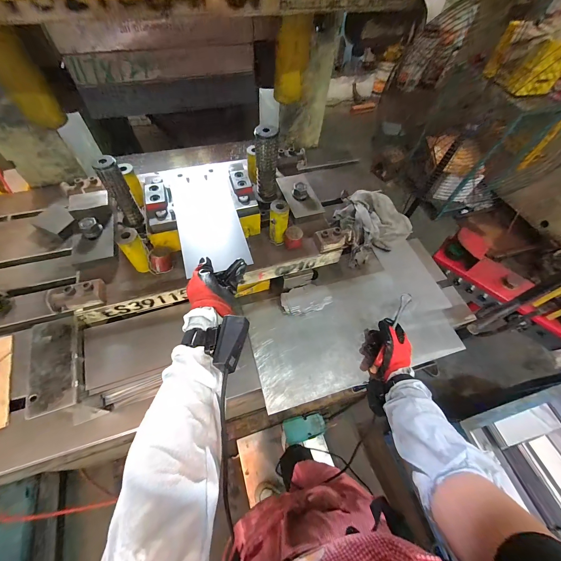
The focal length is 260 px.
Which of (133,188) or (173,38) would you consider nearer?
(173,38)

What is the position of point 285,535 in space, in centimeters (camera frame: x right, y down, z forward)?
(0.8, 39.2, 40.7)

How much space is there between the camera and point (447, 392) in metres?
1.89

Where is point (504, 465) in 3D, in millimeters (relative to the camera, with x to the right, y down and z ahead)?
(961, 792, 1133)

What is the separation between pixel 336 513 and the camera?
1.428ft

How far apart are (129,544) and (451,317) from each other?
2.453ft

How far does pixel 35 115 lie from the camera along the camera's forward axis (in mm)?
287

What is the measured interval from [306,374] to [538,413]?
1322 mm

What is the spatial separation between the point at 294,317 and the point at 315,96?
2.523 ft

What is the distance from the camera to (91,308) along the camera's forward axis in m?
0.52

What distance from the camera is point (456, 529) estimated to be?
0.926 ft

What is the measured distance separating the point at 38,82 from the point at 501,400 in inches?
89.59

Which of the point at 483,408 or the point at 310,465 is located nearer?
the point at 310,465

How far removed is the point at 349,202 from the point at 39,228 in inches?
37.03

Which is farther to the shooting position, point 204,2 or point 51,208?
point 51,208

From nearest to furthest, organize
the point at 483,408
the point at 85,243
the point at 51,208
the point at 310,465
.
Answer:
the point at 85,243, the point at 310,465, the point at 51,208, the point at 483,408

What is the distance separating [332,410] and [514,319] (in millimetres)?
902

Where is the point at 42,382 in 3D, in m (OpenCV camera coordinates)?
(-0.398, 0.171, 0.442)

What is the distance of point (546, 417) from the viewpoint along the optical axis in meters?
1.18

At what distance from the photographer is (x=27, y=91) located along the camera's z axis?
277 mm

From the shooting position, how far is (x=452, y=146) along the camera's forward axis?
4.159 ft

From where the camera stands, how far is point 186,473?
0.864 feet

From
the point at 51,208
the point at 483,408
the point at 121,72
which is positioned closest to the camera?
the point at 121,72
